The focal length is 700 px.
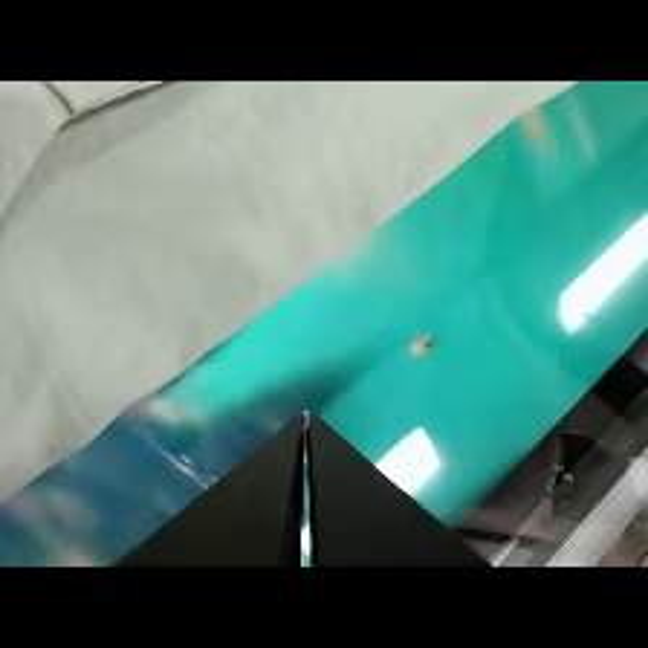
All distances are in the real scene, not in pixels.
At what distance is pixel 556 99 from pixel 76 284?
0.34 metres

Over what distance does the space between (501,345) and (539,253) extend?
6.8 cm

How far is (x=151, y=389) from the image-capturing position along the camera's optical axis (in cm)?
28.8

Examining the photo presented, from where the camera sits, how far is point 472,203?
428mm

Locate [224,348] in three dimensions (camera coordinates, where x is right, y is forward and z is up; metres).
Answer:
(-0.039, 0.352, -0.007)

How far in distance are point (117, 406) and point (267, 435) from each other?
113mm

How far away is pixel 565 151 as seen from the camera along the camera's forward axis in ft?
1.53

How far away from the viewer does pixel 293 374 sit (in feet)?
1.24

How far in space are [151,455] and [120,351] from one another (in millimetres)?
80

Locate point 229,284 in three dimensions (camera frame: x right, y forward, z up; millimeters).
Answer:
(-31, 303, 22)

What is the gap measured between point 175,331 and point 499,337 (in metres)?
0.25

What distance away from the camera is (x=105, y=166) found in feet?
0.87

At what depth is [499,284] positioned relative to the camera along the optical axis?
45.3 cm

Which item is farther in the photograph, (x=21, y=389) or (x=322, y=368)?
(x=322, y=368)

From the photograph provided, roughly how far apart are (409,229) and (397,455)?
0.14 meters

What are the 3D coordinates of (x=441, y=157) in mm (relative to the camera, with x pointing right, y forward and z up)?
(73, 363, 93)

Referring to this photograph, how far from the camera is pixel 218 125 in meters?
0.29

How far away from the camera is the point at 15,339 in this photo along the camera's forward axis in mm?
256

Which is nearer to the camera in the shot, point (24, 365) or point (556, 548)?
point (24, 365)

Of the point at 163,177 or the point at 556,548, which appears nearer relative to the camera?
the point at 163,177

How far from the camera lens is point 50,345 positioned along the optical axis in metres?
0.26
